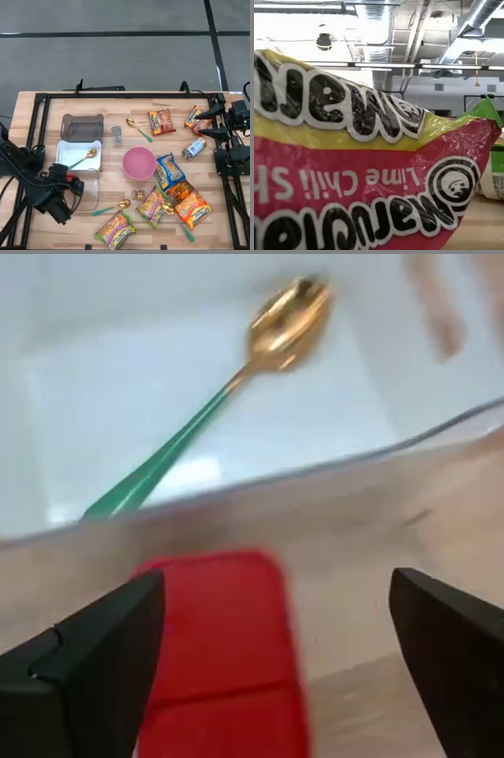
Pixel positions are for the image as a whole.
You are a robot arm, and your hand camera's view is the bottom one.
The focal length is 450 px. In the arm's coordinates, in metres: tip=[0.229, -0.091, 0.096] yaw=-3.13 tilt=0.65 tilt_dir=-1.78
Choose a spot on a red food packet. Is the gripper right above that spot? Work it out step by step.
Red food packet: at (212, 632)
Spot straight below the gripper: (269, 596)
Gap right in the picture ≈ -0.016 m
Gap up in the picture ≈ -0.010 m
Picture right, in the arm's axes = (cos(yaw), sin(yaw)) = (cos(-3.13), sin(-3.13)) = (-1.000, -0.012)
Picture up, in the arm's axes = (-sin(yaw), cos(yaw)) = (0.012, -1.000)
Move = gap right × picture right + gap up × picture up = -0.016 × (-1.000, -0.012) + (-0.010) × (0.012, -1.000) = (0.016, 0.010) m
Target = tip + move = (0.229, -0.091) + (0.016, 0.010) = (0.245, -0.081) m
Distance to move = √(0.016² + 0.010²) = 0.019 m
Lined up (within 0.02 m)? 0.019 < 0.02, so yes
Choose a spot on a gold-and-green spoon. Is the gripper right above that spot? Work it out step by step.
Gold-and-green spoon: at (228, 387)
Spot straight below the gripper: (269, 596)
Gap right in the picture ≈ -0.003 m
Gap up in the picture ≈ 0.113 m
Picture right, in the arm's axes = (cos(yaw), sin(yaw)) = (cos(-3.13), sin(-3.13)) = (-1.000, -0.012)
Picture up, in the arm's axes = (-sin(yaw), cos(yaw)) = (0.012, -1.000)
Move = gap right × picture right + gap up × picture up = -0.003 × (-1.000, -0.012) + 0.113 × (0.012, -1.000) = (0.004, -0.113) m
Target = tip + move = (0.229, -0.091) + (0.004, -0.113) = (0.233, -0.204) m
Distance to move = √(0.004² + (-0.113)²) = 0.113 m
Lined up (within 0.02 m)? 0.113 ≥ 0.02, so no
